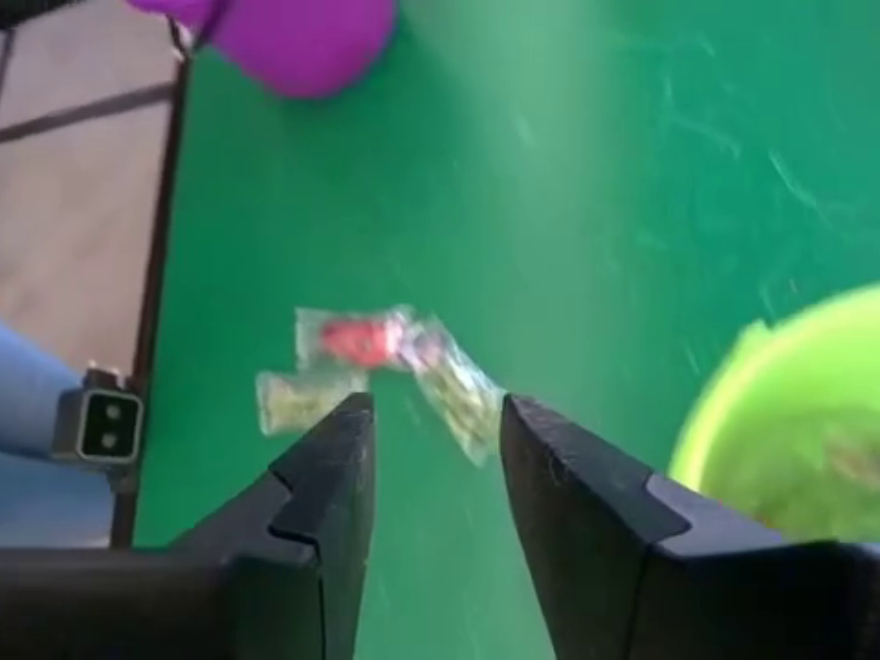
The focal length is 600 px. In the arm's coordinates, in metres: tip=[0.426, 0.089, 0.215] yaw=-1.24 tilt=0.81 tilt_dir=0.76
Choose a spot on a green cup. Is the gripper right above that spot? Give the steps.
Green cup: at (833, 442)
Where the gripper would land: (591, 505)
Offset right in the image ≈ 0.103 m
Offset up in the image ≈ 0.022 m
Image right, in the arm's axes = (cos(yaw), sin(yaw)) = (cos(-1.24), sin(-1.24)) = (0.325, -0.946)
Image up, in the arm's axes = (-sin(yaw), cos(yaw)) = (0.946, 0.325)
Move = offset right × image right + offset up × image up = 0.103 × (0.325, -0.946) + 0.022 × (0.946, 0.325) = (0.054, -0.090) m
New position = tip + move = (0.426, 0.089) + (0.054, -0.090) = (0.480, -0.001) m
Distance to move = √(0.054² + (-0.090)²) = 0.105 m
Lined up (within 0.02 m)? 0.105 ≥ 0.02, so no
